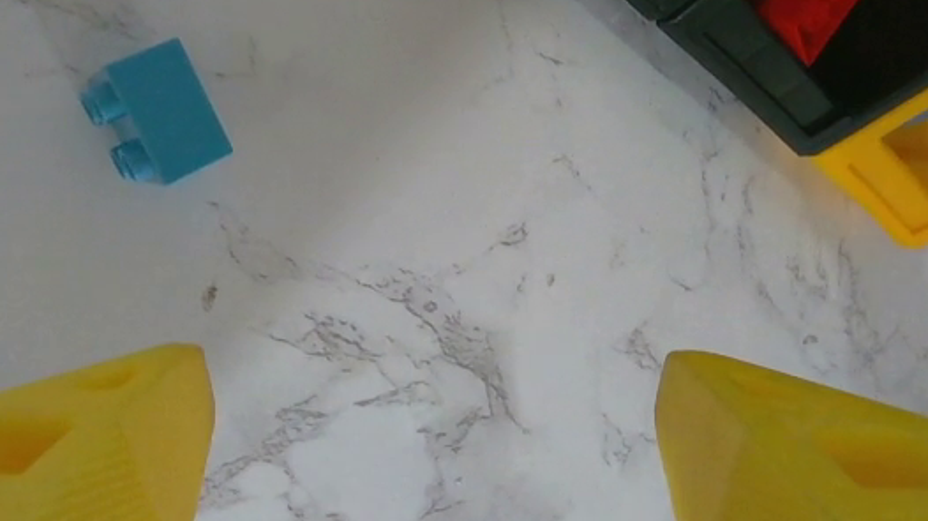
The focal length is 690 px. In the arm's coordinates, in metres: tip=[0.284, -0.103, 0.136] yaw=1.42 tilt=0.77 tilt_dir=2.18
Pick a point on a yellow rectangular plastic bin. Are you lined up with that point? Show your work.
Yellow rectangular plastic bin: at (914, 189)
Going straight down, the gripper lands at: (186, 265)
Error right in the picture ≈ 0.348 m
Error up in the picture ≈ 0.017 m
Picture right, in the arm's axes = (cos(yaw), sin(yaw)) = (cos(1.42), sin(1.42)) = (0.150, 0.989)
Picture up, in the arm's axes = (-sin(yaw), cos(yaw)) = (-0.989, 0.150)
Move = error right · picture right + error up · picture up = 0.348 · (0.150, 0.989) + 0.017 · (-0.989, 0.150) = (0.035, 0.347) m
Target = tip + move = (0.284, -0.103) + (0.035, 0.347) = (0.319, 0.244) m
Distance to move = √(0.035² + 0.347²) = 0.349 m
Lined up (within 0.02 m)? 0.349 ≥ 0.02, so no
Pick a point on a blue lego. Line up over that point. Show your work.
Blue lego: at (150, 92)
Going straight down, the gripper lands at: (186, 265)
Error right in the picture ≈ -0.016 m
Error up in the picture ≈ 0.046 m
Picture right, in the arm's axes = (cos(yaw), sin(yaw)) = (cos(1.42), sin(1.42)) = (0.150, 0.989)
Picture up, in the arm's axes = (-sin(yaw), cos(yaw)) = (-0.989, 0.150)
Move = error right · picture right + error up · picture up = -0.016 · (0.150, 0.989) + 0.046 · (-0.989, 0.150) = (-0.048, -0.009) m
Target = tip + move = (0.284, -0.103) + (-0.048, -0.009) = (0.236, -0.112) m
Distance to move = √((-0.048)² + (-0.009)²) = 0.049 m
Lined up before moving (within 0.02 m)? 0.049 ≥ 0.02, so no
